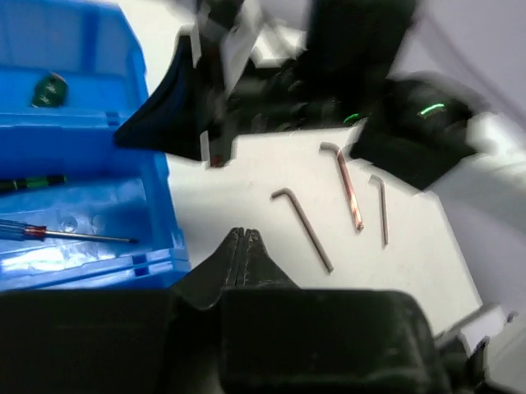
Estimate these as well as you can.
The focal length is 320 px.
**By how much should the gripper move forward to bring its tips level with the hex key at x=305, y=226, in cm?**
23.2 cm

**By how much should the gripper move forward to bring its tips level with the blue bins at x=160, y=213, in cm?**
15.3 cm

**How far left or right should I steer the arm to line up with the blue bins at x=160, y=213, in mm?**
113 mm left

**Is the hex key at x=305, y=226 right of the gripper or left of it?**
Right

